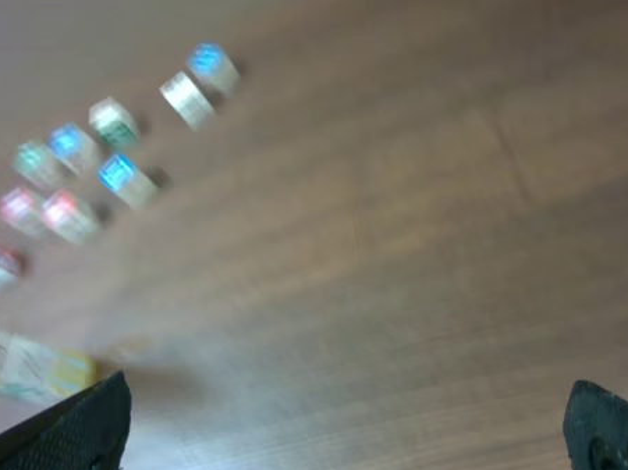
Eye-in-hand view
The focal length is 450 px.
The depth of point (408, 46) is 40.4 cm.
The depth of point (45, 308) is 41.8 cm.
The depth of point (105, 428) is 8.9 cm.
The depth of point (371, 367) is 26.4 cm.
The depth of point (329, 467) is 24.5 cm.
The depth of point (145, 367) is 33.4 cm.
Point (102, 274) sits 40.9 cm from the camera.
